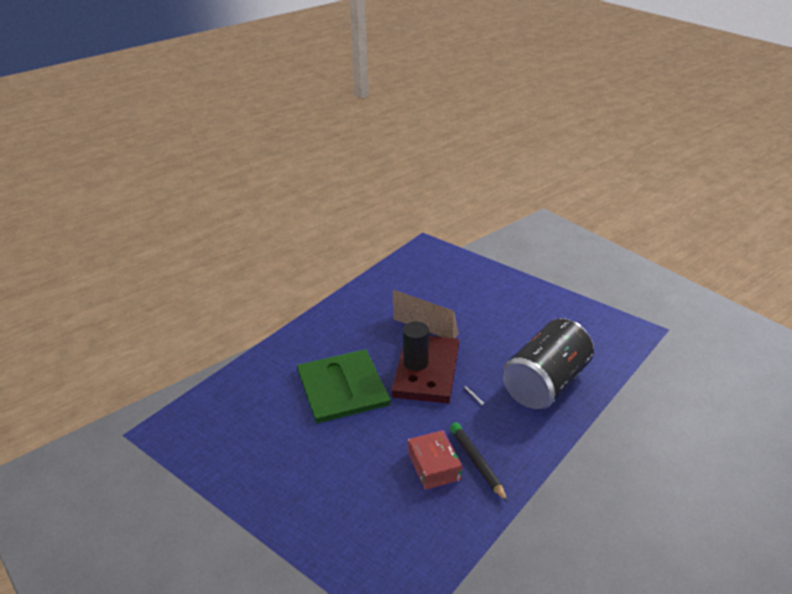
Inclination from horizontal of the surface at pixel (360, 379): 0 degrees
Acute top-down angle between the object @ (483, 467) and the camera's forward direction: 23 degrees
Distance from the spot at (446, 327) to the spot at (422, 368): 89 mm
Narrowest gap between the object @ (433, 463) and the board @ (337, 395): 83 mm
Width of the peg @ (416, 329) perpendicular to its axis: 34 mm
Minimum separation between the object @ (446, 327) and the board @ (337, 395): 86 mm
